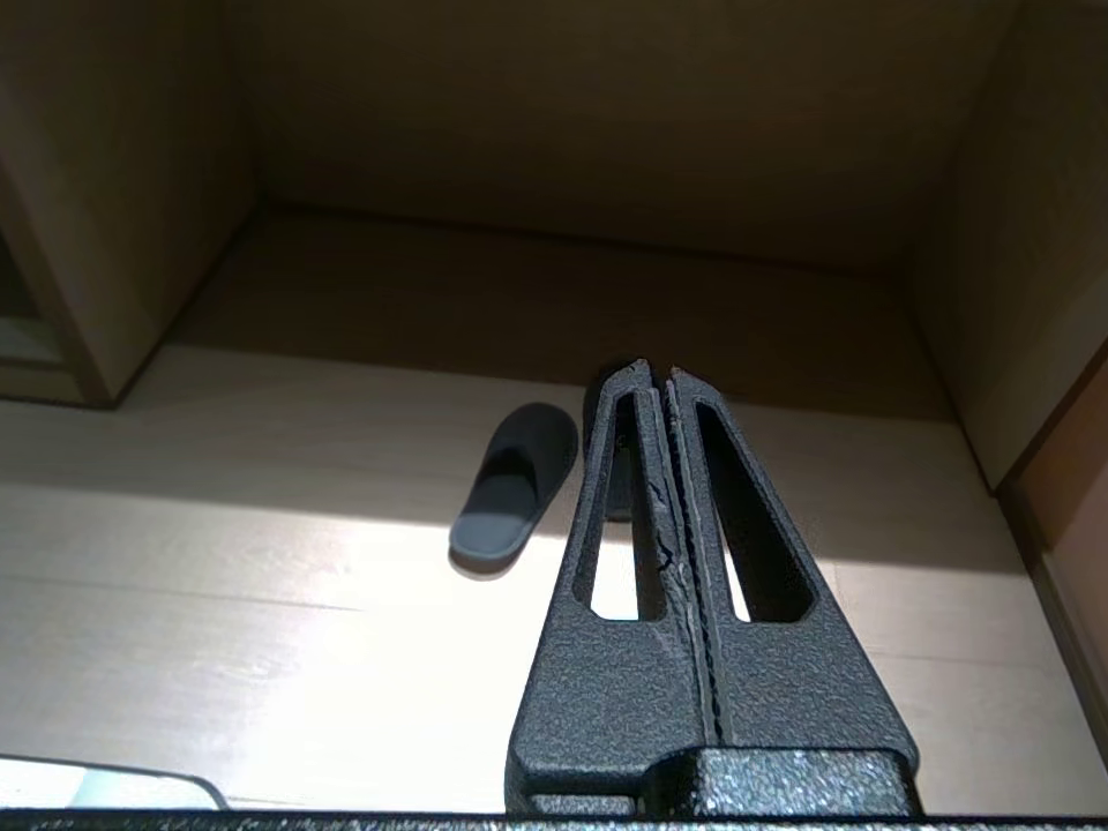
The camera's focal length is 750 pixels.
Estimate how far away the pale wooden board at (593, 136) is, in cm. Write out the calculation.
True span ≈ 112.2 cm
Edge pixels: (259, 136), (958, 136)
Span in the image = 958 − 259 = 699 px
Depth = focal length × true span / span in the image = 750 × 112.2 / 699 = 120.4 cm
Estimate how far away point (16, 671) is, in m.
0.715
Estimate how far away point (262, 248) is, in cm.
121.3
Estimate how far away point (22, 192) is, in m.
0.748
